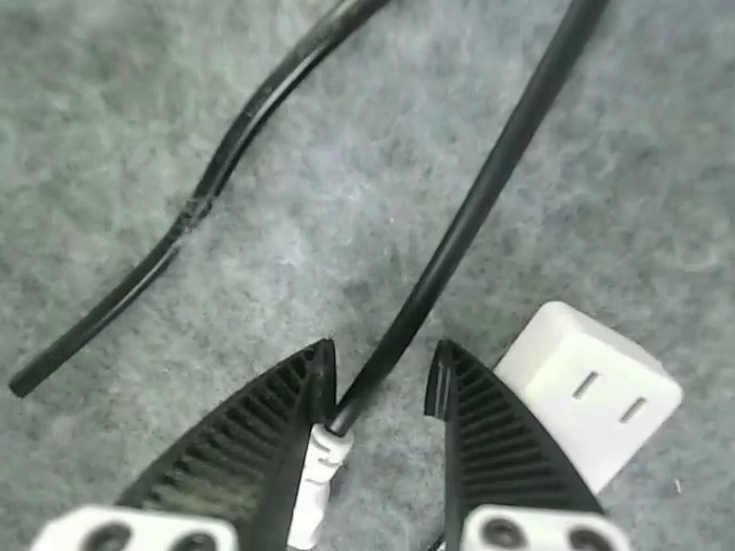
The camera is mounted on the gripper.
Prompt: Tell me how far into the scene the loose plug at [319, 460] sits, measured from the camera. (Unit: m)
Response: roughly 0.126 m

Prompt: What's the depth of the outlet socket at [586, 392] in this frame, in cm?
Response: roughly 10.5 cm

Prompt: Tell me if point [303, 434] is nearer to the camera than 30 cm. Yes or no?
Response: yes

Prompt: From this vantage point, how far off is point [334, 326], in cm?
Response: roughly 12.5 cm

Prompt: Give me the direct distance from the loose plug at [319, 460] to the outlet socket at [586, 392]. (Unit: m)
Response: roughly 0.064 m

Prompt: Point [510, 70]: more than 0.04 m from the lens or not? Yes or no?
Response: yes

